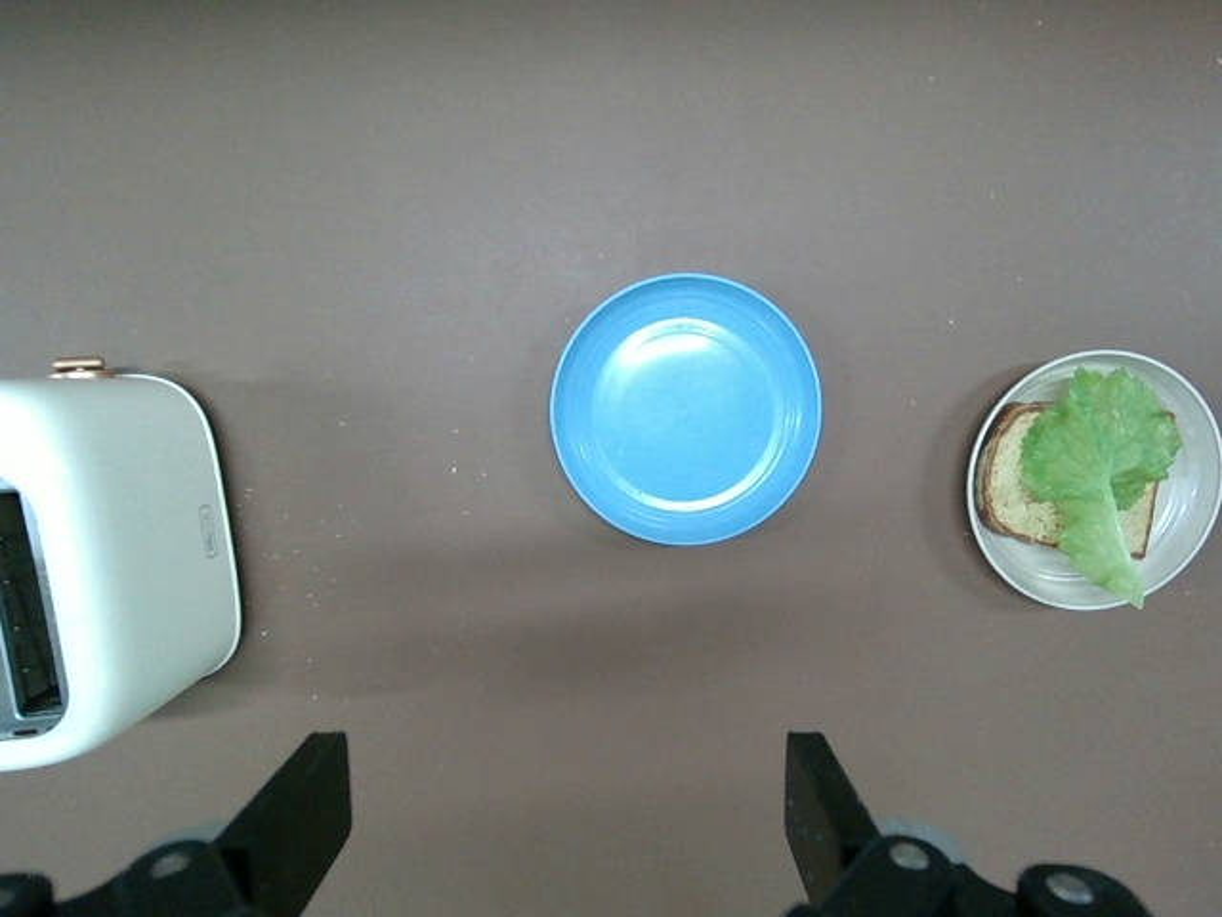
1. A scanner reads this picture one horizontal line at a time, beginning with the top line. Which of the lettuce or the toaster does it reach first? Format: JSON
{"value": "the lettuce"}
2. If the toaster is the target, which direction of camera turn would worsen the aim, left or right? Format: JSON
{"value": "right"}
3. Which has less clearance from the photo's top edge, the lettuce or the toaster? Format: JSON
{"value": "the lettuce"}
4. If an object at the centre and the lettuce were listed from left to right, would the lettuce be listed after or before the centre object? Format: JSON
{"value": "after"}
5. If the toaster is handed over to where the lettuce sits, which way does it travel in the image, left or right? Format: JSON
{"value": "right"}
